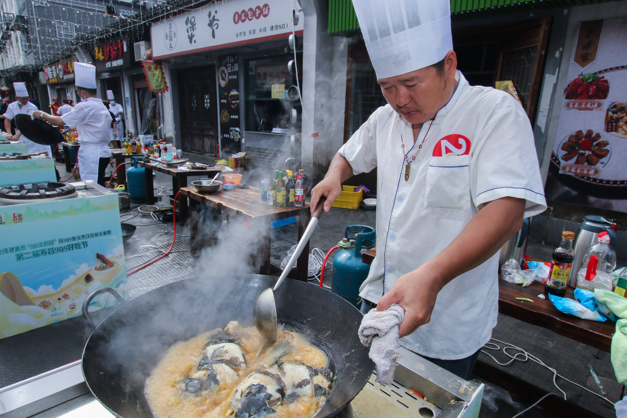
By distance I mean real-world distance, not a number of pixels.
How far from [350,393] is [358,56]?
761 cm

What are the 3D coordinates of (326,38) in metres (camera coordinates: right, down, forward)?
(0.30, -3.92, 7.85)

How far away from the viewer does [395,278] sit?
71.0 inches

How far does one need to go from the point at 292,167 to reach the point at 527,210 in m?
7.86

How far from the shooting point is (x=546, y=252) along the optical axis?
5339mm

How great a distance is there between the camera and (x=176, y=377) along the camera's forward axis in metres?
1.63

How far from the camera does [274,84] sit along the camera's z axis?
33.3 ft

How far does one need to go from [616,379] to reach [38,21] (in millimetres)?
33225

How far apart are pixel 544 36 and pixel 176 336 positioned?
18.9ft

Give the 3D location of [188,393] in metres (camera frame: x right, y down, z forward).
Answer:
(-0.56, 0.82, 1.51)

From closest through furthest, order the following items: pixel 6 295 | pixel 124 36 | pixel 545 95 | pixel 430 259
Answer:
pixel 430 259
pixel 6 295
pixel 545 95
pixel 124 36

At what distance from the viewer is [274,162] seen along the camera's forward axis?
33.3 ft

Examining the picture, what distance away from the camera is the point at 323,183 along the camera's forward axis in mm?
1999

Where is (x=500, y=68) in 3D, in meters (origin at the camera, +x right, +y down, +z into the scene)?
(3.03, -2.28, 5.52)

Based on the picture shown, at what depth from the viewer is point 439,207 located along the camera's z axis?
158cm

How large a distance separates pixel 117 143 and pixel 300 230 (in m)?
10.3

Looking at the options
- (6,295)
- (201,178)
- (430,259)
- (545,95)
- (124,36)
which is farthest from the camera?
(124,36)

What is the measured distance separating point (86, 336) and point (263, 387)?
294 cm

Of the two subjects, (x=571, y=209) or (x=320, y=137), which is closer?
(x=571, y=209)

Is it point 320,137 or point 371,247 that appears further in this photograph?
point 320,137

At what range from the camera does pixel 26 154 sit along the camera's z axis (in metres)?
6.18

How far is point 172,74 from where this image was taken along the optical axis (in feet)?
46.7

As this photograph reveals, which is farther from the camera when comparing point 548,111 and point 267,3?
point 267,3
